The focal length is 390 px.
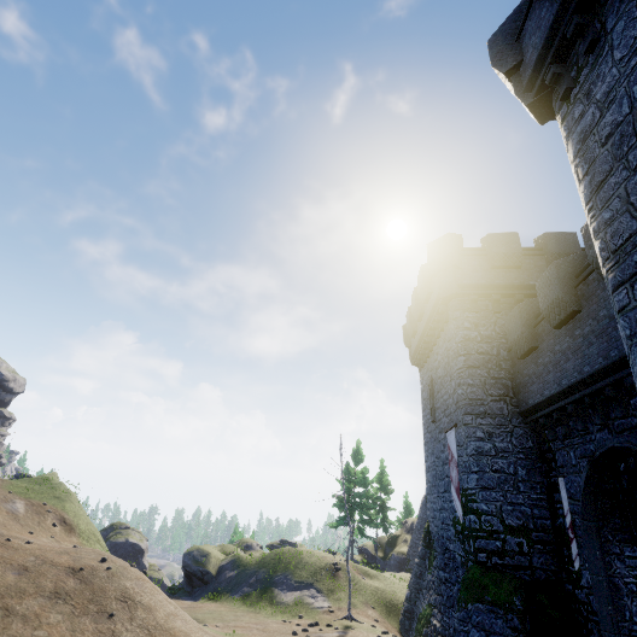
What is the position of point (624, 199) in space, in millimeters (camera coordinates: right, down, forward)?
(5400, -2100, 7166)

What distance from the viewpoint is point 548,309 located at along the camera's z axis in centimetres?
1336

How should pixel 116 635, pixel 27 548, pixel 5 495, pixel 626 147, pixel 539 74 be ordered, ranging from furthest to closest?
1. pixel 5 495
2. pixel 27 548
3. pixel 116 635
4. pixel 539 74
5. pixel 626 147

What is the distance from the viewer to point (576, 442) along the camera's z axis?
13295 mm

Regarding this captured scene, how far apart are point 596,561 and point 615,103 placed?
1237cm

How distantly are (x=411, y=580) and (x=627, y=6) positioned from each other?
25.4m

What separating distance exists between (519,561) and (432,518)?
27.2 feet

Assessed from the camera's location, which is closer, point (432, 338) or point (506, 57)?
point (506, 57)

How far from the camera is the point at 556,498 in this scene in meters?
14.4

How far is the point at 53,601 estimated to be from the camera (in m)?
11.0

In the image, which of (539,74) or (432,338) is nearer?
(539,74)

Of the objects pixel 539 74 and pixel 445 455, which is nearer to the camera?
pixel 539 74

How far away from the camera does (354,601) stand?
2179cm

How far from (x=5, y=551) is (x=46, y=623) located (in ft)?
14.1

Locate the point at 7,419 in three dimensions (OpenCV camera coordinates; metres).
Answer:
(-63.31, 20.57, 75.12)

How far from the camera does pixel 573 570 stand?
521 inches

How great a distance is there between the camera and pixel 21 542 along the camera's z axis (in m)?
14.1

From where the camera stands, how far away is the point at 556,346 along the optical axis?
1369 centimetres

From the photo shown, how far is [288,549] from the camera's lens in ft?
90.3

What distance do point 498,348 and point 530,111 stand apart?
10.4 m

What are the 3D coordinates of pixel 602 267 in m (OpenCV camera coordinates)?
(5.49, -0.99, 7.82)

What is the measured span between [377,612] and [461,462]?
12053 mm

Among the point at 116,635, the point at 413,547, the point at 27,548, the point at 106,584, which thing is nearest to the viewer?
the point at 116,635
